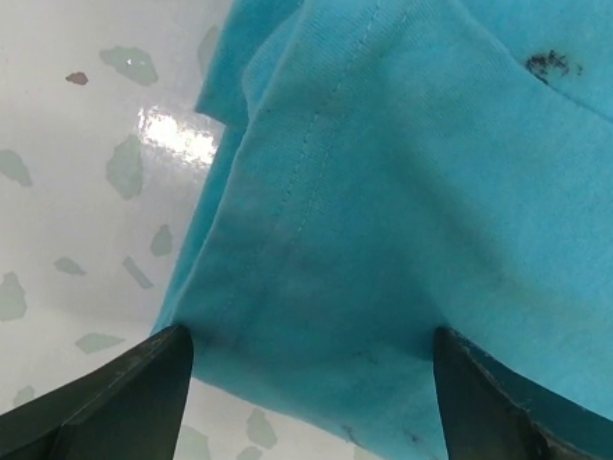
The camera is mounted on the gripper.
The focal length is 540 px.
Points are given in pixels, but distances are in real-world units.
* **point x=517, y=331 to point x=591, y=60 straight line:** 0.073 metres
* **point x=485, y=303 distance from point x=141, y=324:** 0.099 metres
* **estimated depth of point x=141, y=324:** 0.160 metres
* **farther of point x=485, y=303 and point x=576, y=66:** point x=485, y=303
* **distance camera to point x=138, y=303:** 0.157 metres
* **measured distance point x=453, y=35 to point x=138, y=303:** 0.110 metres
